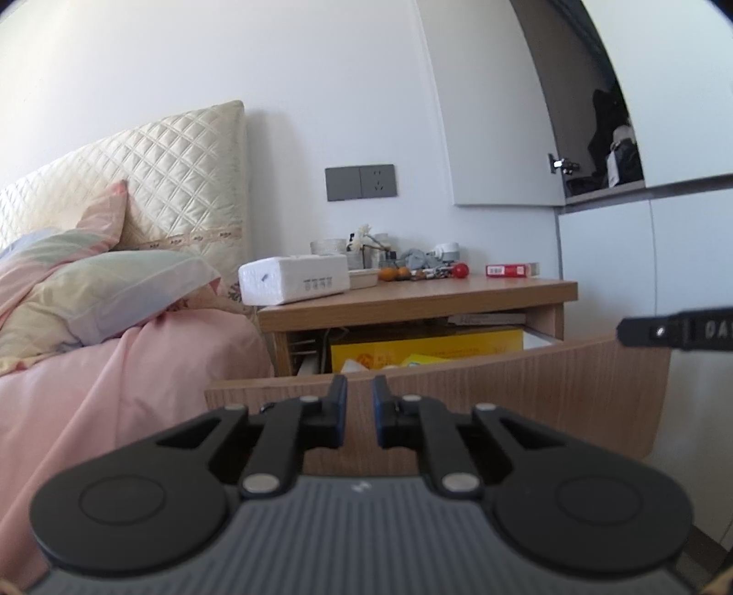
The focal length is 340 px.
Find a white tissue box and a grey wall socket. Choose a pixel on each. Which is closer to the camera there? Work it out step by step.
White tissue box: at (293, 279), depth ≈ 42.0 cm
Grey wall socket: at (360, 182), depth ≈ 80.7 cm
Comparison: 42.0 < 80.7
Closer to the camera: white tissue box
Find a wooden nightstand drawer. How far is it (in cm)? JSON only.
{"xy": [527, 385], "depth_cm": 21.0}
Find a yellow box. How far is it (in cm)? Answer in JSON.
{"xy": [426, 350], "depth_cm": 43.3}
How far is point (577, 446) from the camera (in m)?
0.064
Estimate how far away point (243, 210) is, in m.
0.701
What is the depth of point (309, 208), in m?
0.805
